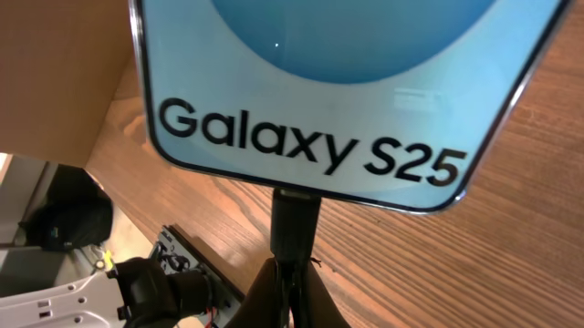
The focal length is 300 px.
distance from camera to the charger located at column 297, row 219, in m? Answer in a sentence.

Along the camera's viewing axis, the charger located at column 297, row 219 is 0.078 m out.

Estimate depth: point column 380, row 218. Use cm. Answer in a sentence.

Along the camera's viewing axis, point column 380, row 218 is 35.2 cm out.

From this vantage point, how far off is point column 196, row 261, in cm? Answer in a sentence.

From the lens, point column 196, row 261 is about 46.3 cm away.

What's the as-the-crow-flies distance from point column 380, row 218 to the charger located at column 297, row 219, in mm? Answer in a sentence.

The actual distance between point column 380, row 218 and the charger located at column 297, row 219 is close to 298 mm.

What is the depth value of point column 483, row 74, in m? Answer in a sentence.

From where the picture was taken, point column 483, row 74 is about 0.051 m away.

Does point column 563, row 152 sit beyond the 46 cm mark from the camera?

no

